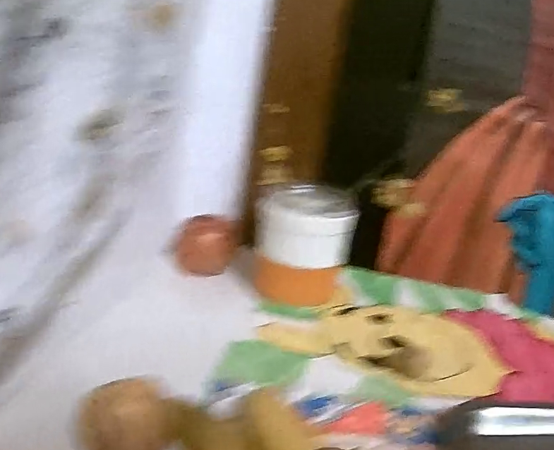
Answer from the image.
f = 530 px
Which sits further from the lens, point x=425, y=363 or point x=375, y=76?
Farther: point x=375, y=76
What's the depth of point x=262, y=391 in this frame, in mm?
It's roughly 302 mm from the lens.
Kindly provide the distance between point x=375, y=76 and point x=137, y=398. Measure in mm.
I get 614 mm.
